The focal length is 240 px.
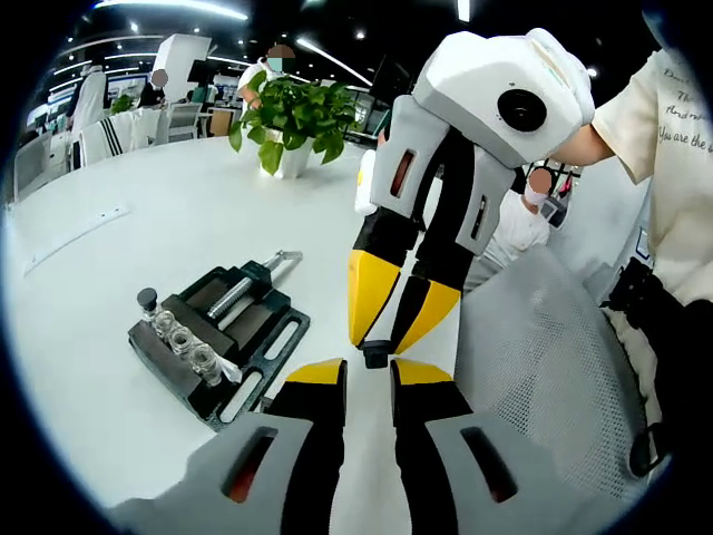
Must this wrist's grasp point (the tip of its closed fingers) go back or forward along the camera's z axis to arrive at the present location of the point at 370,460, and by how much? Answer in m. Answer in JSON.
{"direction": "forward", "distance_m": 0.019}

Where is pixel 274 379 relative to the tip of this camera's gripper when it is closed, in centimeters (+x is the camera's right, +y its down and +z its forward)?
(-8.1, 4.3, 5.7)

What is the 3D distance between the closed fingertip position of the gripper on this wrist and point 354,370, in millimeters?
104

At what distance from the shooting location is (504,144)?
0.094 m

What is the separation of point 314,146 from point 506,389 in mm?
705

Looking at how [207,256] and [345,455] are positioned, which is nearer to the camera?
[345,455]

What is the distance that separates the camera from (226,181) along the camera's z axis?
47.5 centimetres

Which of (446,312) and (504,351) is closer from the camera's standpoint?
(446,312)

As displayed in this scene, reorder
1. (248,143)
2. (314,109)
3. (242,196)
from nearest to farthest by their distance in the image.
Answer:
1. (242,196)
2. (314,109)
3. (248,143)

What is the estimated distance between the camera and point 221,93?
138.43 inches

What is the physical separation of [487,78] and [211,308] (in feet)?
0.772

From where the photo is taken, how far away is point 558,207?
191.8 centimetres

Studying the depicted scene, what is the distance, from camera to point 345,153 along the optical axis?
127.3cm

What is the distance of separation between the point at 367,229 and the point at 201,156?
0.787m

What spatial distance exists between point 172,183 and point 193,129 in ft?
8.093

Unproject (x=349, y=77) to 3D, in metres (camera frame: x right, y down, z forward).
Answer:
(-0.351, -4.085, 4.103)

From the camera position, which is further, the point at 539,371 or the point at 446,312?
the point at 539,371

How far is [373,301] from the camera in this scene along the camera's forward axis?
109 millimetres

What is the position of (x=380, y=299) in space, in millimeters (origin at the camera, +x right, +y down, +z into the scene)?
(7, 18, 110)

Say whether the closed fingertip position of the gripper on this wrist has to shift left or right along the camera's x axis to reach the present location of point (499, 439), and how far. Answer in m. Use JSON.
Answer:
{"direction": "right", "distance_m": 0.034}

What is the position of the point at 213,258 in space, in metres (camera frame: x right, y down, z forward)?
(-0.200, -0.003, 0.266)

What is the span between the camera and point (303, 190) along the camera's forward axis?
562 mm

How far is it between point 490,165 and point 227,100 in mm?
5916

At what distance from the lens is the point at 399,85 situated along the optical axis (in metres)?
1.390

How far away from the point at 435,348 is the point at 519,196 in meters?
1.334

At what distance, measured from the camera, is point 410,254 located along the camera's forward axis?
1.473 ft

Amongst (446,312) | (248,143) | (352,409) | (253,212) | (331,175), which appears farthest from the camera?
(248,143)
